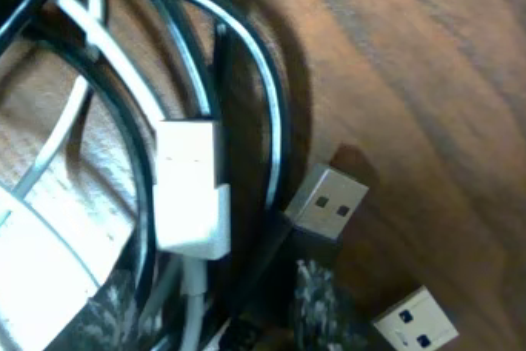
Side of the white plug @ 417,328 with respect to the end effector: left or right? right
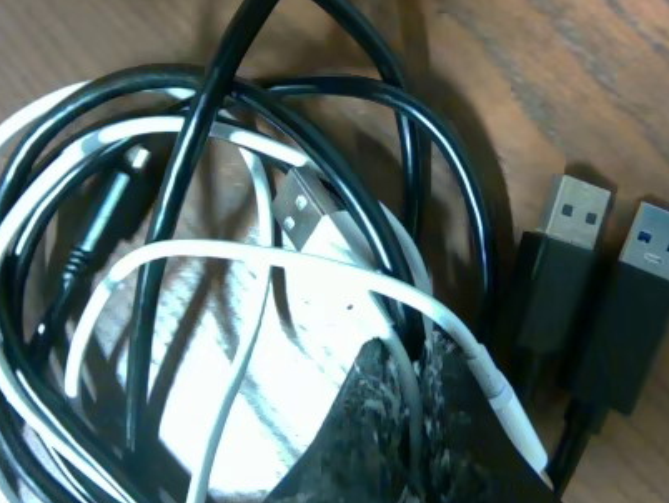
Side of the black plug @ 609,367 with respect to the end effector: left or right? right
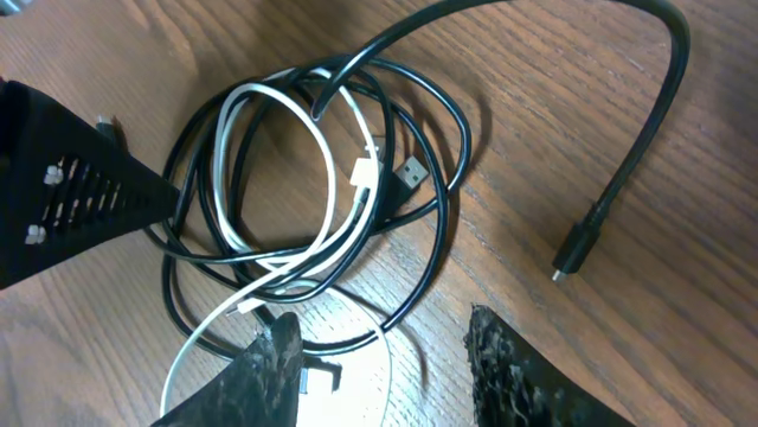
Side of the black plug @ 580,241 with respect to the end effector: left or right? right
